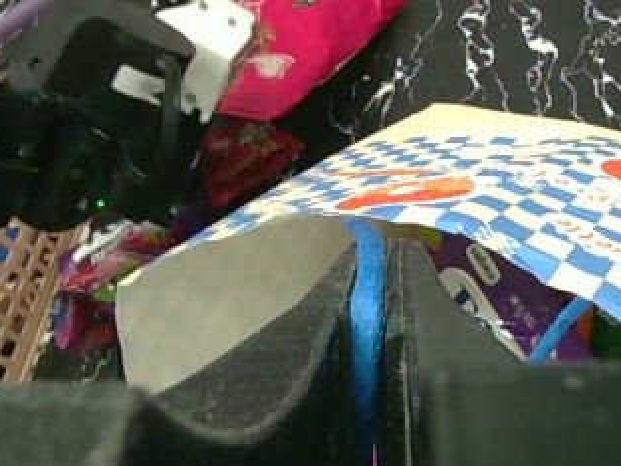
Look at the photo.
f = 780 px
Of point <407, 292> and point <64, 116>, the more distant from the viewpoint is point <64, 116>.
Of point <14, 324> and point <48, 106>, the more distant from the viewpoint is point <14, 324>.
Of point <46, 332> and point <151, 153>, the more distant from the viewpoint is point <46, 332>.
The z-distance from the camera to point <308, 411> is 76 mm.
